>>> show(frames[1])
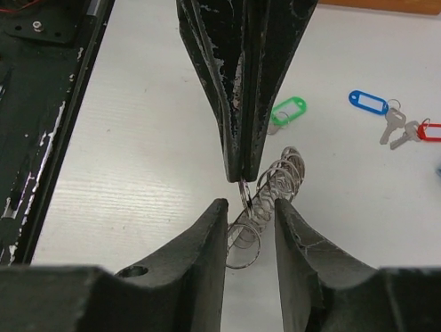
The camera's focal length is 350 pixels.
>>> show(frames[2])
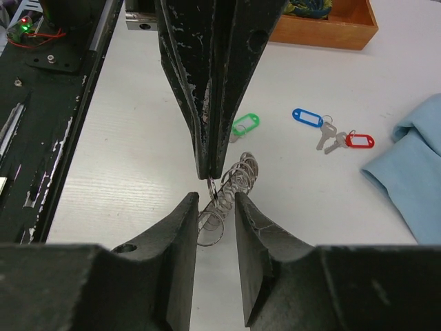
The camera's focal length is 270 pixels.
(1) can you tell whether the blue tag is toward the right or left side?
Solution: right
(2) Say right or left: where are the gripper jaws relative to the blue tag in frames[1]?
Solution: left
